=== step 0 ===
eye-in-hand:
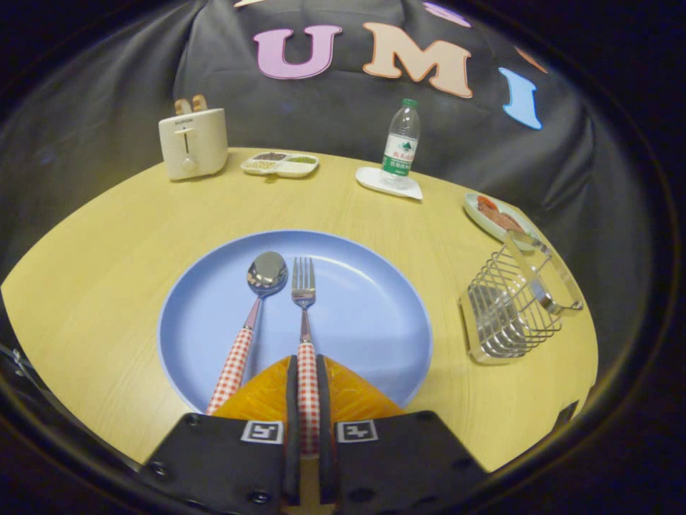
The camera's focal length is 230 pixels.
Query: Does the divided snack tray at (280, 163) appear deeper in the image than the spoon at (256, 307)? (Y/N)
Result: Y
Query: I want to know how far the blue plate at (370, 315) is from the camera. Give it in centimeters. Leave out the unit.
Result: 19.9
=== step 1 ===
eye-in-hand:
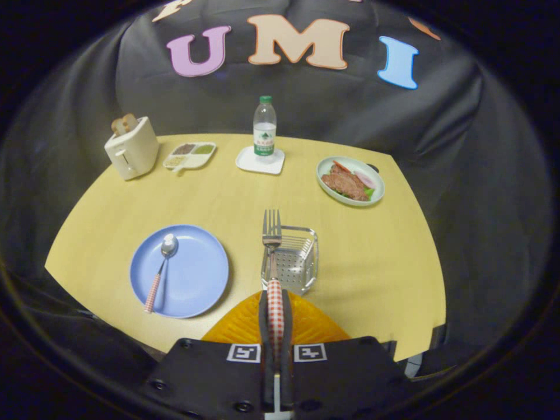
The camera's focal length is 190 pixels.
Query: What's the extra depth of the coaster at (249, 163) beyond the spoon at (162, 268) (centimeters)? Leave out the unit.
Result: 24.0
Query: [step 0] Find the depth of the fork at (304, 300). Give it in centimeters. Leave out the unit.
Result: 19.8
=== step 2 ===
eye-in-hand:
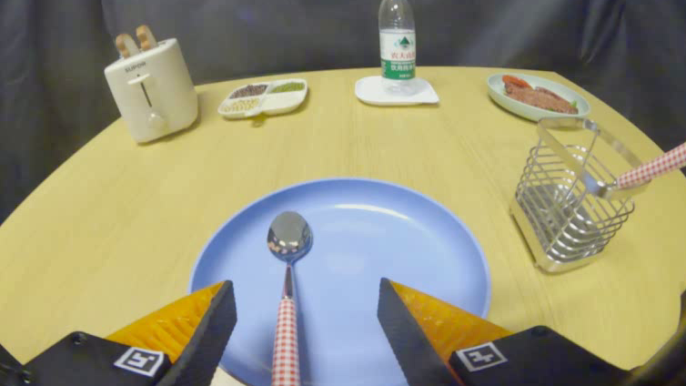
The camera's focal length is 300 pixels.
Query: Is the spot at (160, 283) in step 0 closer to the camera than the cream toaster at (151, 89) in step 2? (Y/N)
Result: Y
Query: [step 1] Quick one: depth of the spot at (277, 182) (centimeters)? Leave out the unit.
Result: 50.5
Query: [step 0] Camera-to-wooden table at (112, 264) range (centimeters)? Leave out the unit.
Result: 18.8
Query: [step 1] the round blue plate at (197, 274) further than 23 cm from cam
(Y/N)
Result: Y
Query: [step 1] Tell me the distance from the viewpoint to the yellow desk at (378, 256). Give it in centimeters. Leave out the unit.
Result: 36.2
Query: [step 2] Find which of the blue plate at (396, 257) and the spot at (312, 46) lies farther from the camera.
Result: spot at (312, 46)
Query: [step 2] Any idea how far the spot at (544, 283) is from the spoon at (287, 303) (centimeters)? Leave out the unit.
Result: 19.7
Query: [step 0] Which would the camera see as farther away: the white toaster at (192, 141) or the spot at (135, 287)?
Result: white toaster at (192, 141)
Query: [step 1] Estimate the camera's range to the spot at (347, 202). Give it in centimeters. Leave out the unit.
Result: 45.1
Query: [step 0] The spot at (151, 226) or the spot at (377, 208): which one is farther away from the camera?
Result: spot at (377, 208)
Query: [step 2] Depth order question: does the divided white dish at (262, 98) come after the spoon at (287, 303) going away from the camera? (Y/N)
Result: Y
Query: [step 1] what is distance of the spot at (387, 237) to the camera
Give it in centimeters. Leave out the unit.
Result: 39.7
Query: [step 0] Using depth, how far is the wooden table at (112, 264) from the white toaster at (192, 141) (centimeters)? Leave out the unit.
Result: 30.6
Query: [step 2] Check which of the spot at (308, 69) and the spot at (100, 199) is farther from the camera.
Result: spot at (308, 69)
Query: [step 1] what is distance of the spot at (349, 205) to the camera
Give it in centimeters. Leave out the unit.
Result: 46.3
